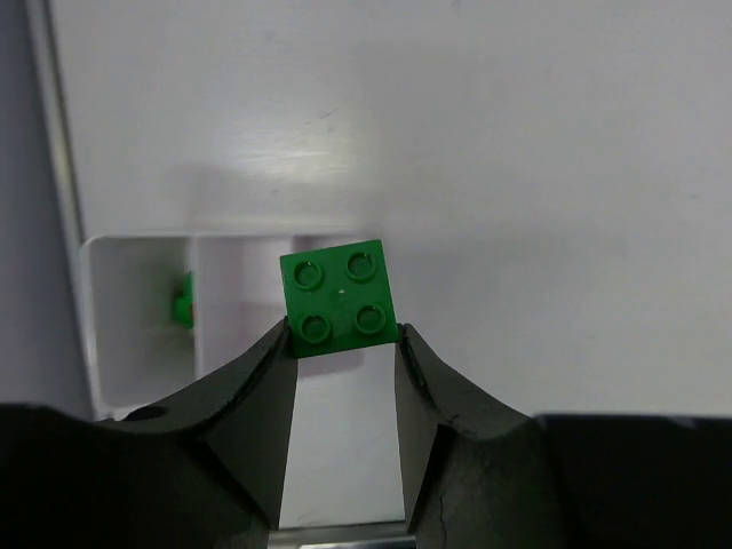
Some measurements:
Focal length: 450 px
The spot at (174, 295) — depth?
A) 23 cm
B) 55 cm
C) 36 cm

C

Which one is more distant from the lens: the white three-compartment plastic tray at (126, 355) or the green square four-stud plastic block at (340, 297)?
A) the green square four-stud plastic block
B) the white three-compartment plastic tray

B

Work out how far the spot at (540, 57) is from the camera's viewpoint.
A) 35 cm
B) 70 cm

A

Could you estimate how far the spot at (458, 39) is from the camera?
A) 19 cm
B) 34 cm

B

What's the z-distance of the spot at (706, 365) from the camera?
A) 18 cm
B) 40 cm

B

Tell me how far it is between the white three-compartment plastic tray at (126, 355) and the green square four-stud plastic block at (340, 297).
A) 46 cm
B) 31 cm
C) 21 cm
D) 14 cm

C

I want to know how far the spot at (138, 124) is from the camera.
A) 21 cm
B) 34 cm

B

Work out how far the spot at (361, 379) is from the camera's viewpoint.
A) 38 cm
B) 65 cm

A

